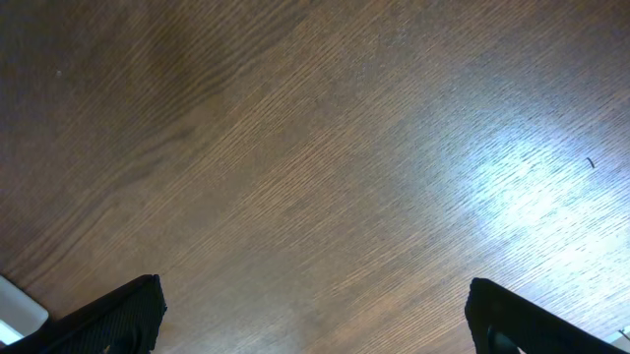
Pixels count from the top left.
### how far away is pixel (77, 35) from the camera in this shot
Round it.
About 23 cm from the camera.

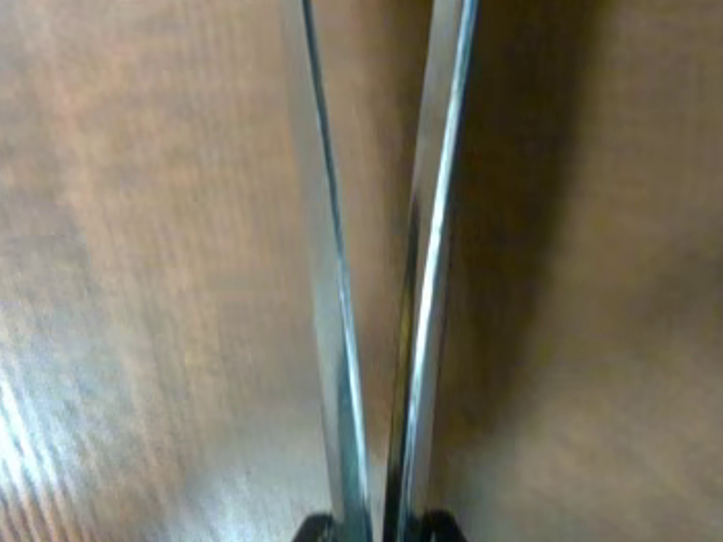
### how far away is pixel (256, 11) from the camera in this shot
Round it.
About 8 cm from the camera.

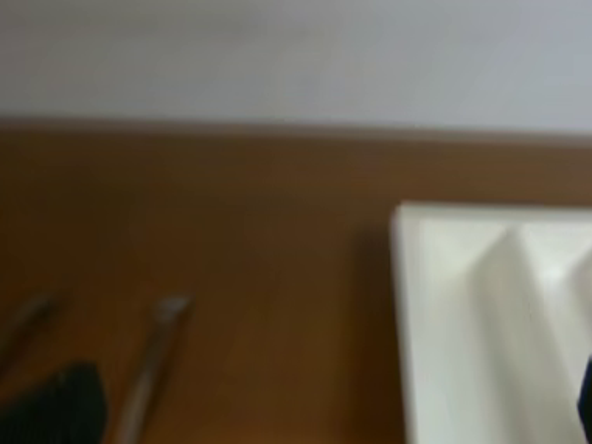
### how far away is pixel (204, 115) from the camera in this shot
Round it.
About 66 cm from the camera.

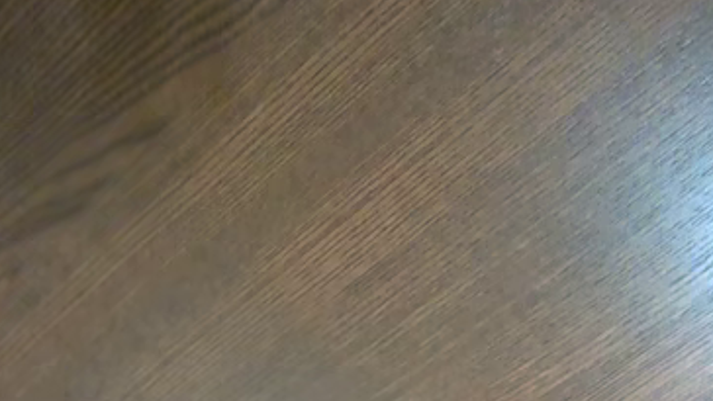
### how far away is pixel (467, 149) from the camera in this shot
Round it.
About 25 cm from the camera.

